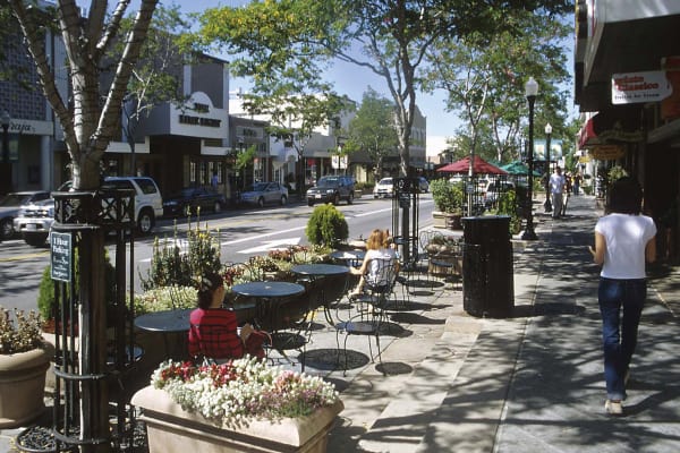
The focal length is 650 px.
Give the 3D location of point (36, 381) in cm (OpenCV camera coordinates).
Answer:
(-248, 126, 534)

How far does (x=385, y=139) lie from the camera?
6450 cm

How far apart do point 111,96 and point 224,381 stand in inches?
75.9

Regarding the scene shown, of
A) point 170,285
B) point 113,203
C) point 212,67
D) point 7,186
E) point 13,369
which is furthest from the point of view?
point 212,67

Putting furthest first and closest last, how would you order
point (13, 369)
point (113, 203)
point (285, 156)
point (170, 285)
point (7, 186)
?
point (285, 156) → point (7, 186) → point (170, 285) → point (13, 369) → point (113, 203)

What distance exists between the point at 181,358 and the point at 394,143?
198ft

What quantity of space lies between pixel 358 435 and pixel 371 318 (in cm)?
431

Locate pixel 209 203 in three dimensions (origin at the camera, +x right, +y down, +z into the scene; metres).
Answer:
(-6.31, -1.12, 31.50)

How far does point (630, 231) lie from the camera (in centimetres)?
490

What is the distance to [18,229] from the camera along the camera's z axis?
17.7m

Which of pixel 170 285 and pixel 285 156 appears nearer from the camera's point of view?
pixel 170 285

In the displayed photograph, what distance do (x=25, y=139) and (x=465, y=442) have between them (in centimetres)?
2941

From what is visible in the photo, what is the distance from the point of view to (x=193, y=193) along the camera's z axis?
30469 mm

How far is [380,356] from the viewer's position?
23.4 feet

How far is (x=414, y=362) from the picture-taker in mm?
7078

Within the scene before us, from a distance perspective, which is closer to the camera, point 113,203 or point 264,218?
point 113,203

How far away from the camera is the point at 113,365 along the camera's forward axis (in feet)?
16.0

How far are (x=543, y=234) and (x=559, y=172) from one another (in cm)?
638

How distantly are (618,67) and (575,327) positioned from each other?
182 inches

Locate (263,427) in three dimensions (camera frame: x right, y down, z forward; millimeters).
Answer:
(-434, 1142, 3707)

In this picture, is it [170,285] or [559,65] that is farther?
[559,65]

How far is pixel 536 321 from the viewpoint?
808 centimetres

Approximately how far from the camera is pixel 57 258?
13.6ft
